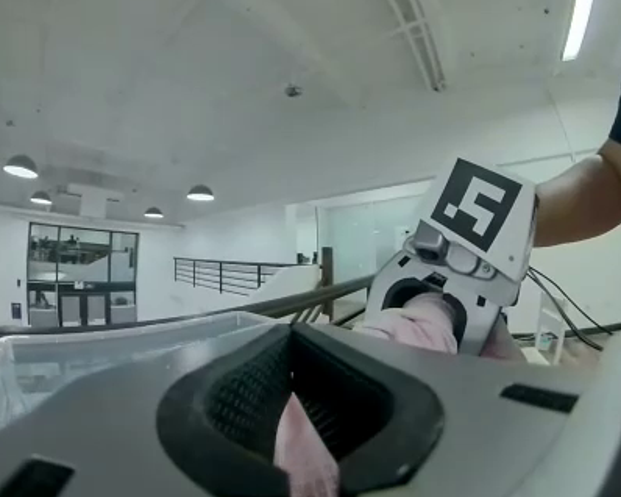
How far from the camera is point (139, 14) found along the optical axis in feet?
4.35

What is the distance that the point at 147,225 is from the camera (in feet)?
20.65

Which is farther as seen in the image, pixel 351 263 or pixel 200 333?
pixel 351 263

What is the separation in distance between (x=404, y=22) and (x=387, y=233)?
163.38 inches

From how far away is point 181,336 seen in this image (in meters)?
0.57

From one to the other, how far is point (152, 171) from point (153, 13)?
4.62 meters

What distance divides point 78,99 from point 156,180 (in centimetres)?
371.6

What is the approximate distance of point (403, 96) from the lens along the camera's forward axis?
301.7cm

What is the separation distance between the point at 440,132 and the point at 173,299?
8.75 meters

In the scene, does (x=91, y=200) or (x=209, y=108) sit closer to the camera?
(x=209, y=108)

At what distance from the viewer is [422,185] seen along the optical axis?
4643mm

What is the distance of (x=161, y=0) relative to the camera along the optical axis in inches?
49.27

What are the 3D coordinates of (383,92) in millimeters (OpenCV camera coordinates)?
(1218, -2396, 3169)

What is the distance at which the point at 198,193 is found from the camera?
3.96 m

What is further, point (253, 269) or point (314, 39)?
point (253, 269)

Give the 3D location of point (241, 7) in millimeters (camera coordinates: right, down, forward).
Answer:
(-607, -2256, 1445)

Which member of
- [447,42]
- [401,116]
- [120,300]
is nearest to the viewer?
[447,42]

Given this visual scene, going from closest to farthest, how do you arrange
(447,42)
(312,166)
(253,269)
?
(447,42), (312,166), (253,269)

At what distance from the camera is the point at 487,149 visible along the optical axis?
8.296ft

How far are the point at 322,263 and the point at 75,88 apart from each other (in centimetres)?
500.1

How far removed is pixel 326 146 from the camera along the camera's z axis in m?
3.80

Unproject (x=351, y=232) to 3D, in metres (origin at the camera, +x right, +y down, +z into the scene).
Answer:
(1.007, -0.384, 5.734)

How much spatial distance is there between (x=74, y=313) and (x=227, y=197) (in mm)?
6265
